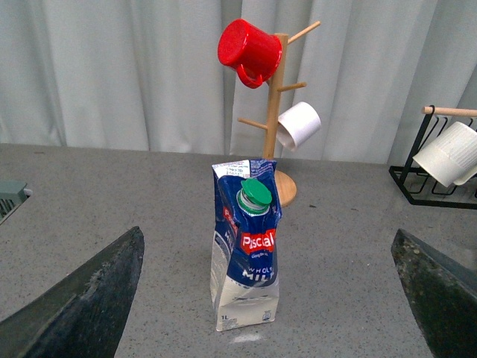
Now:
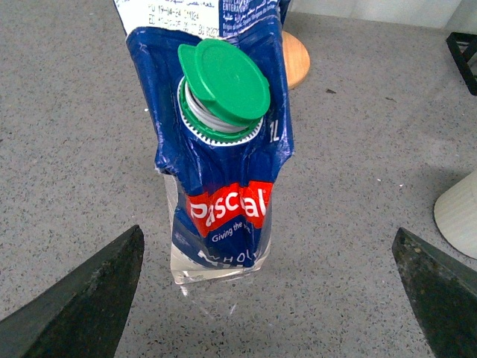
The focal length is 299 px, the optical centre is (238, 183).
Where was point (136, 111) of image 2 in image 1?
[182, 223]
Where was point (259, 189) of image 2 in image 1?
[270, 233]
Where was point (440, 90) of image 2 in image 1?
[389, 202]
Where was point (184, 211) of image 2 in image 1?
[238, 247]
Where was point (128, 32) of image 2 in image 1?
[219, 177]
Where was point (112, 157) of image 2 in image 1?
[169, 252]
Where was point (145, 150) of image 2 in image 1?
[190, 246]
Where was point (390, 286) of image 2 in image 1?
[368, 330]
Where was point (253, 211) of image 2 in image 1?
[268, 243]
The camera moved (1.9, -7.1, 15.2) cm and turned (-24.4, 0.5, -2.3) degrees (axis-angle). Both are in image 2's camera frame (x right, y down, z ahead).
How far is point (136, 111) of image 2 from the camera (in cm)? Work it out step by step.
Match in image 1: (182, 223)
Lens distortion: small
With the camera's turn undone = (182, 223) rotated by (24.4, -0.5, 2.3) degrees = (178, 90)
Disparity in x = 178 − 136 = 42 px
Pixels from centre = 178 − 238 = -60 px
Depth = (focal length × move right − pixels from centre × move ahead) / disparity = (299 × 1.9 − (-60) × 15.2) / 42 = (568.1 − (-912)) / 42 = 1480.1 / 42 = 35.2 cm
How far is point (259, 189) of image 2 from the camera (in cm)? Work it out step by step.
Match in image 1: (270, 233)
Lens distortion: small
With the camera's turn undone = (270, 233) rotated by (24.4, -0.5, 2.3) degrees = (268, 105)
Disparity in y = 105 − 189 = -84 px
Pixels from centre = 105 − 183 = -78 px
Depth = (focal length × move down − pixels from centre × move ahead) / disparity = (299 × (-7.1) − (-78) × 15.2) / (-84) = (-2122.9 − (-1185.6)) / (-84) = -937.3 / (-84) = 11.2 cm
